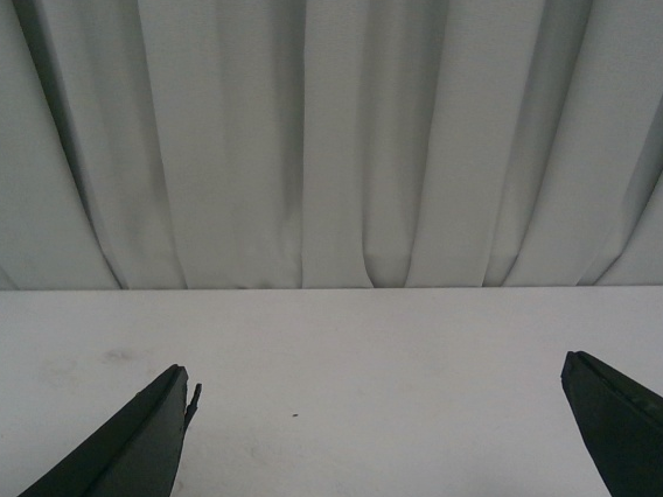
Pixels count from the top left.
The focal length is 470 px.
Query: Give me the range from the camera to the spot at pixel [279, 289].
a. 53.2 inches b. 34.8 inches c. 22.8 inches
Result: c.
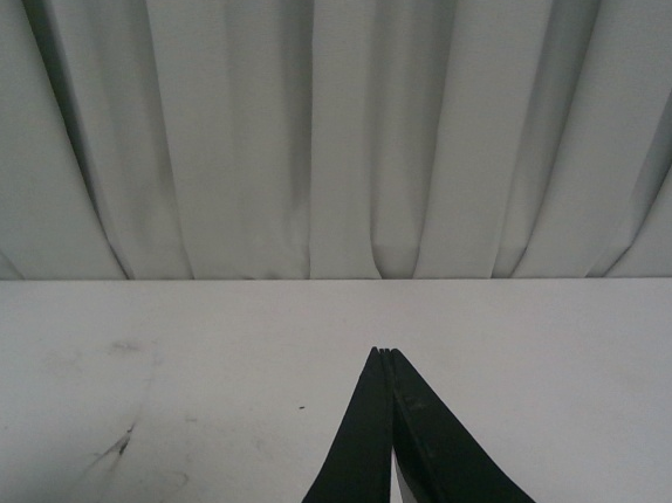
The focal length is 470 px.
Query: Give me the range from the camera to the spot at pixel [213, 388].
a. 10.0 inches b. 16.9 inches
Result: b.
